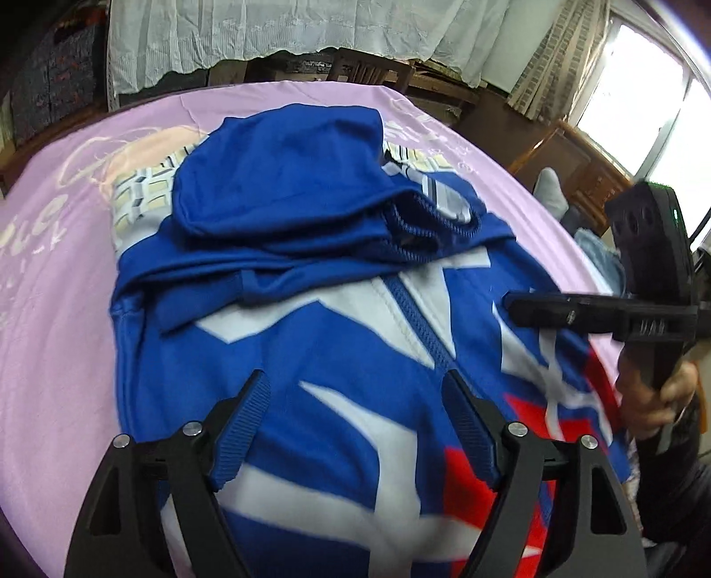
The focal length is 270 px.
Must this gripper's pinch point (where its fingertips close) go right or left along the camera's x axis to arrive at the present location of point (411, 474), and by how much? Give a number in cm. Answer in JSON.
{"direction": "right", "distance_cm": 2.5}

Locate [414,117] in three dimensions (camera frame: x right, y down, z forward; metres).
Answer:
(0.120, -0.384, 0.462)

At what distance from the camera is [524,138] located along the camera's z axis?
3.502ft

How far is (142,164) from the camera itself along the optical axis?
7.44 inches

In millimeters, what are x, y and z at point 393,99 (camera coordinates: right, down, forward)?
(85, -472, 501)

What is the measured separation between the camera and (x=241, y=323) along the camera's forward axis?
0.416 feet

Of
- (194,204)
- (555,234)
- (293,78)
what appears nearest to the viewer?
(194,204)

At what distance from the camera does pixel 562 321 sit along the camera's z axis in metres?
0.12

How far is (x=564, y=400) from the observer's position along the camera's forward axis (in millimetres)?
151

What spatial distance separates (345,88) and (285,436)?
0.66 meters

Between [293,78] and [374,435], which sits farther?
[293,78]

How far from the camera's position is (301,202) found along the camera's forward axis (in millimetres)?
142

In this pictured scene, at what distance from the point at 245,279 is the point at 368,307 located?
6.9cm

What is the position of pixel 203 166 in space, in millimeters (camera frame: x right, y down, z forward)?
(-97, -87, 138)

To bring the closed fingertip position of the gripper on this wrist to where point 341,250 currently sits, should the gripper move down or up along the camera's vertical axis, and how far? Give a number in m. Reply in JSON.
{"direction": "up", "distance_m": 0.064}

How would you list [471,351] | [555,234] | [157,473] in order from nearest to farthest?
[157,473]
[471,351]
[555,234]

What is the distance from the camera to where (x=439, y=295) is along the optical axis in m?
0.18

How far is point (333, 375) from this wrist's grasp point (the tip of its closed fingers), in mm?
12

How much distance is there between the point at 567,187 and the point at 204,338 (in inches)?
62.44

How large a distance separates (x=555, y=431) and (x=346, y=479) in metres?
0.14

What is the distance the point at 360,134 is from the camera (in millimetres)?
206

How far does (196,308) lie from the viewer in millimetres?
118

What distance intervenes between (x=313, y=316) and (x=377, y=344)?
1.45 inches

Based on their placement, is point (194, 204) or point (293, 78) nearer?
point (194, 204)

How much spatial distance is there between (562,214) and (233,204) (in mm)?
682

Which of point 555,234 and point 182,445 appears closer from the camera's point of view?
point 182,445

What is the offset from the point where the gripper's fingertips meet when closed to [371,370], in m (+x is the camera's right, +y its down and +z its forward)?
(0.008, -0.001, 0.004)
